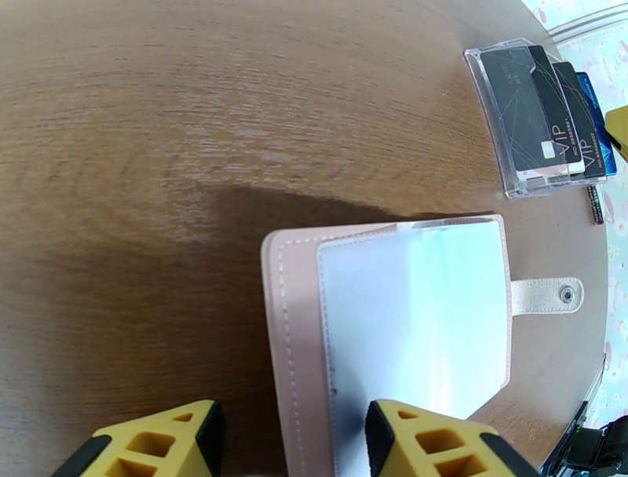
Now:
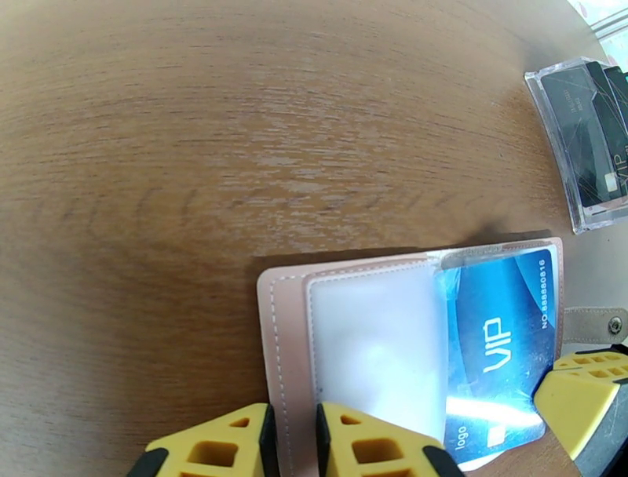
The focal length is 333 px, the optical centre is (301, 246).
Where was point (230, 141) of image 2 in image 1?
[210, 113]
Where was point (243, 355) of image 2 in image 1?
[221, 313]
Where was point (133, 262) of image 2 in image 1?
[117, 222]
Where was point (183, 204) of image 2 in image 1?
[166, 167]
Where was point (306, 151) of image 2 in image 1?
[277, 125]
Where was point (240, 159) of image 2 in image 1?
[219, 129]
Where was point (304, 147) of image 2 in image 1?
[276, 122]
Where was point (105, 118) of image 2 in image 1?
[94, 87]
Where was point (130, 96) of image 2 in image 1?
[119, 69]
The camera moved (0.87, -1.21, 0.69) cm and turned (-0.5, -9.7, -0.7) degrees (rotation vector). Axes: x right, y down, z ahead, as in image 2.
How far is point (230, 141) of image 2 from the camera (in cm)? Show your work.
Match in image 1: (210, 113)
Lens distortion: too large to triangulate
Estimated depth ≈ 8.9 cm
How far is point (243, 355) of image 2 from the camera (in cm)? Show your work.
Match in image 1: (221, 313)
Lens distortion: small
Corrected for the turn = (221, 313) rotated by (0.5, 9.7, 0.7) degrees = (278, 308)
Disparity in y = 308 − 355 = -47 px
Pixels from centre = 308 − 246 = 62 px
Depth = (focal length × move down − pixels from centre × move ahead) ÷ disparity = (333 × (-1.21) − 62 × 0.69) ÷ (-47) = (-402.93 − 42.78) ÷ (-47) = -445.71 ÷ (-47) = 9.5 cm
